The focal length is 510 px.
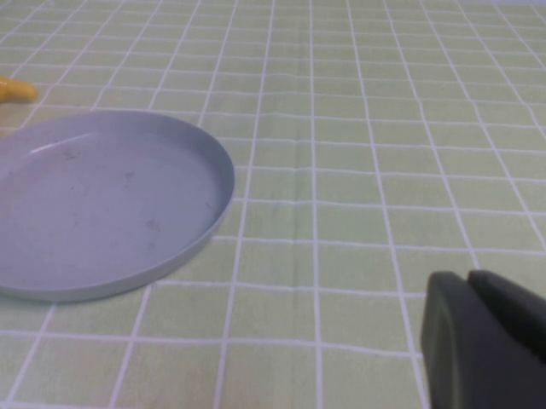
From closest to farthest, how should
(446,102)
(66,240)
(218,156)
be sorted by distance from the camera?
(66,240) < (218,156) < (446,102)

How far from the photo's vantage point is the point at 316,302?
0.983 ft

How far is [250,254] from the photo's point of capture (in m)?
0.327

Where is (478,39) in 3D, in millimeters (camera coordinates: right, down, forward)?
(257, -207, 627)

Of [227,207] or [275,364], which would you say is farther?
[227,207]

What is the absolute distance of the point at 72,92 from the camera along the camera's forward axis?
0.498m

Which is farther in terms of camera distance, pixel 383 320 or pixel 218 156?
pixel 218 156

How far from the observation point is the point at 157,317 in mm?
285

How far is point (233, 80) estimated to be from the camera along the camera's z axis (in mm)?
523

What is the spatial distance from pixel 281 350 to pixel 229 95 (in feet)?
0.971

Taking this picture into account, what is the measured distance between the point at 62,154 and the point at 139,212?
98 mm

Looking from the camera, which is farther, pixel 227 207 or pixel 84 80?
pixel 84 80

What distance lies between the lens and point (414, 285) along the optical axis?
0.315m

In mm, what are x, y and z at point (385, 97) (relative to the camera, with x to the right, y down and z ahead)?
(116, -110, 501)

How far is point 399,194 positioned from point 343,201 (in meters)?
0.045

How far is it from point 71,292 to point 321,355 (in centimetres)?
13.9

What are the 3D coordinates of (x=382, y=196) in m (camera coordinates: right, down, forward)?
(0.087, -0.010, 0.381)

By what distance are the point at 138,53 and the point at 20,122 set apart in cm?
17.0

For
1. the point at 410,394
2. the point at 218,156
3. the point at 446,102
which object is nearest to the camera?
the point at 410,394

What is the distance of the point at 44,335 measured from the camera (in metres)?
0.272

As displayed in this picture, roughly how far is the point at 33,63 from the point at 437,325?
54.6 cm

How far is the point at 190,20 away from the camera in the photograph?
647 mm

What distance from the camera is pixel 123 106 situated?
1.573ft
